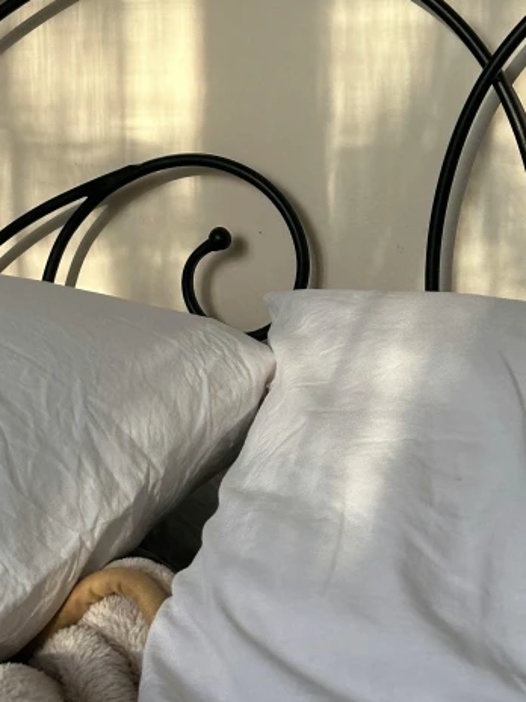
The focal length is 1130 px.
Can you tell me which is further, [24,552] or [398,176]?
[398,176]

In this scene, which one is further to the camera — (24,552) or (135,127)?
(135,127)

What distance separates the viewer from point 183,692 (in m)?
0.74

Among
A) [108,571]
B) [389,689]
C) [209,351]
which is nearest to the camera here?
[389,689]

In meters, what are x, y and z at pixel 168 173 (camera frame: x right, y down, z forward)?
(-0.12, -0.22, 1.38)

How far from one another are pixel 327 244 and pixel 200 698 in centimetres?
69

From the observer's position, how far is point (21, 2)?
4.55 ft

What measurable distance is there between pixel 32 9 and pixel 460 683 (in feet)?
3.47

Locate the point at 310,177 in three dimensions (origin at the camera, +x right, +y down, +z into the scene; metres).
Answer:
(0.06, -0.20, 1.32)

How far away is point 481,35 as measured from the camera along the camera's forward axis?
4.03ft

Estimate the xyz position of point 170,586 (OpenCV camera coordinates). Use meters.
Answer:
(-0.07, 0.18, 0.88)

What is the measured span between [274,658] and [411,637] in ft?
0.29

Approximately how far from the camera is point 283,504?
2.77ft

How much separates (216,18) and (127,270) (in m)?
0.33

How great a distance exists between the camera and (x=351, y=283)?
131 cm

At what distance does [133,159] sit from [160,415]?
21.1 inches

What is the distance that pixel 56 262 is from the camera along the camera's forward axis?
1418mm

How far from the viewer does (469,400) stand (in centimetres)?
86

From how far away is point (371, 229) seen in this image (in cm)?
130

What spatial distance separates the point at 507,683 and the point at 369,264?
2.19 feet

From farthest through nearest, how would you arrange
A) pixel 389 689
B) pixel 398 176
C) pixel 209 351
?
pixel 398 176 → pixel 209 351 → pixel 389 689

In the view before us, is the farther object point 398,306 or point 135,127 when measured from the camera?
point 135,127

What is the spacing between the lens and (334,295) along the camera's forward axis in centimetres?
104
